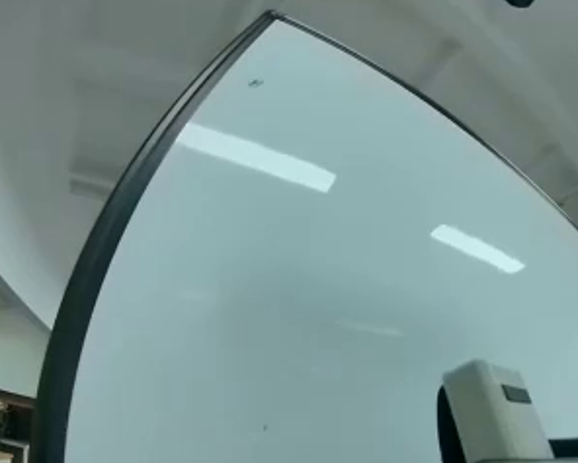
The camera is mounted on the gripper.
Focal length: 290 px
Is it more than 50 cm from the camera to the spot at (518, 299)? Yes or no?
No.
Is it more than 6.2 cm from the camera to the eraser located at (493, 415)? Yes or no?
Yes.
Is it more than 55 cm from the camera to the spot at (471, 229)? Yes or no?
No.
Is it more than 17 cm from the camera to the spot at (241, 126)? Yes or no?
Yes.
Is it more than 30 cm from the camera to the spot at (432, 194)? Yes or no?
Yes.
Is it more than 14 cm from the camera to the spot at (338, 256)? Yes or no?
Yes.
